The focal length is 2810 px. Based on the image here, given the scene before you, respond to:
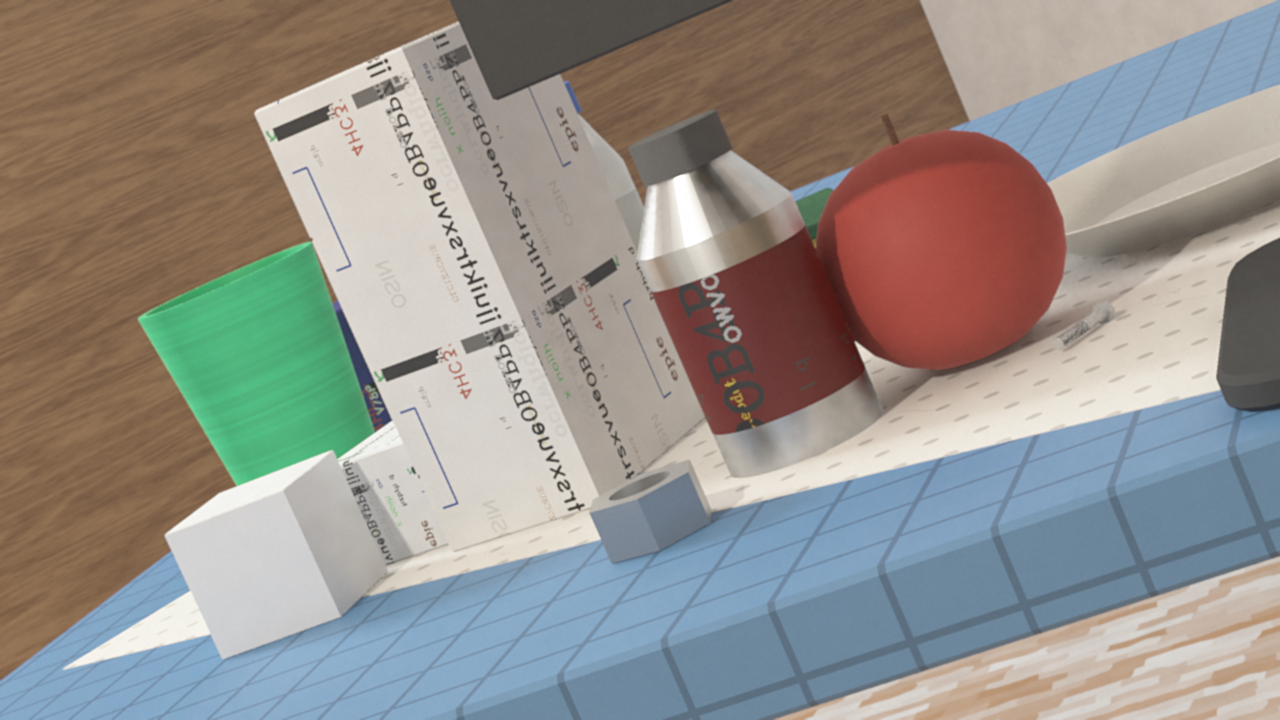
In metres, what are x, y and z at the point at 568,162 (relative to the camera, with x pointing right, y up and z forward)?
(-0.025, 0.069, 0.978)

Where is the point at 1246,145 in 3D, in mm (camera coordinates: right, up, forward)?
(226, 80, 1048)

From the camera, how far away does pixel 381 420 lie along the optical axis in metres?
1.17

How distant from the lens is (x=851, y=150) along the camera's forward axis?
5.11m

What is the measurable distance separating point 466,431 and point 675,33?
3.98 metres

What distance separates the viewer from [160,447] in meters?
4.10

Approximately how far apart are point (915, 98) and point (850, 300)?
14.448 ft

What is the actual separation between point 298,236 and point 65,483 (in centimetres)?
56.7

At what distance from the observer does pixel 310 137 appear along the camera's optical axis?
3.061 feet

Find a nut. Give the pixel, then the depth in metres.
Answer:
[650,512], 0.825 metres

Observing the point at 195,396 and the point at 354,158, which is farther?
the point at 195,396

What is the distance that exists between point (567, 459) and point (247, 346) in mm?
197

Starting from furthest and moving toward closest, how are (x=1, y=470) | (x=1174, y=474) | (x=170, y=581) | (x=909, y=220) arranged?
(x=1, y=470) > (x=170, y=581) > (x=909, y=220) > (x=1174, y=474)

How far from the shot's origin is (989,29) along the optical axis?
5204mm

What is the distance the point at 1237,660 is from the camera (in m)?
2.70

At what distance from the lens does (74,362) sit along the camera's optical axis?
4.03 m

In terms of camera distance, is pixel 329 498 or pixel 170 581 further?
pixel 170 581

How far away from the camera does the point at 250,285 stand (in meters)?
1.07

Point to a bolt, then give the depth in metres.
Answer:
(1086, 324), 0.865 metres
